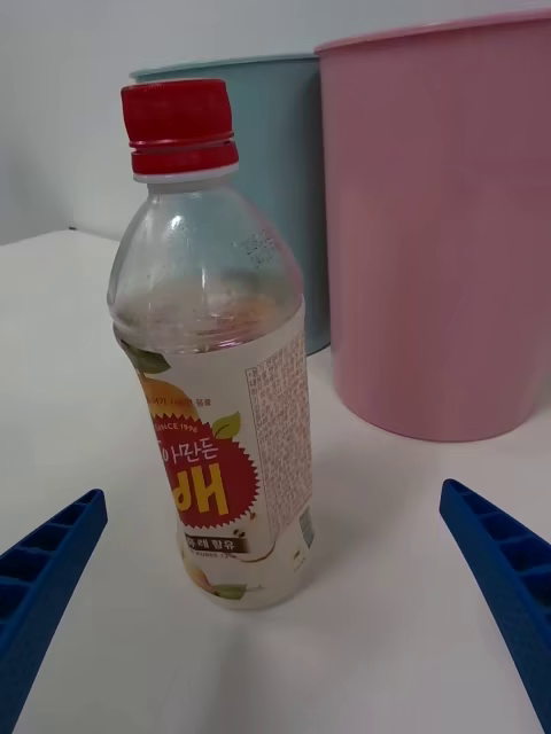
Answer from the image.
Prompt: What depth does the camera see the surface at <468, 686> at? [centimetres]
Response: Approximately 17.4 centimetres.

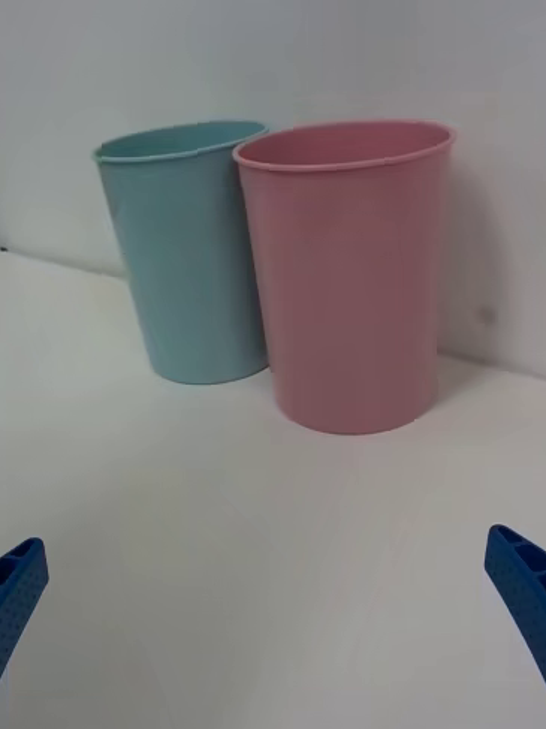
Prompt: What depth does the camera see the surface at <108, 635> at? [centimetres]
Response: Approximately 34.7 centimetres.

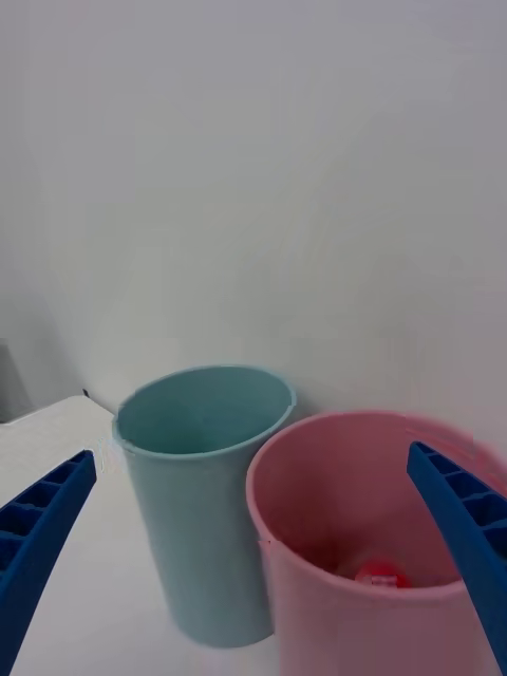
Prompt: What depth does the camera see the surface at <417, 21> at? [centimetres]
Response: Approximately 24.8 centimetres.

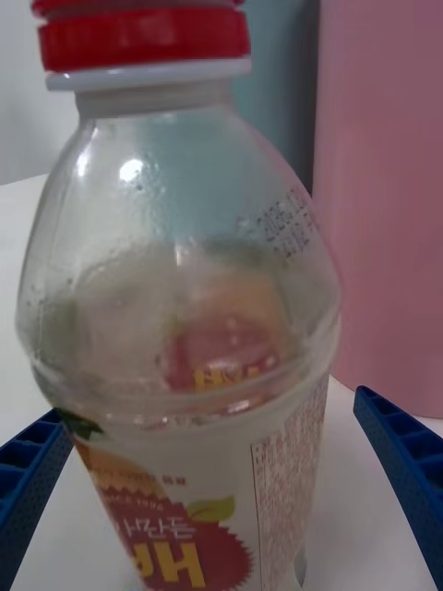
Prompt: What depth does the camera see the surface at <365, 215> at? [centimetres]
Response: Approximately 17.6 centimetres.

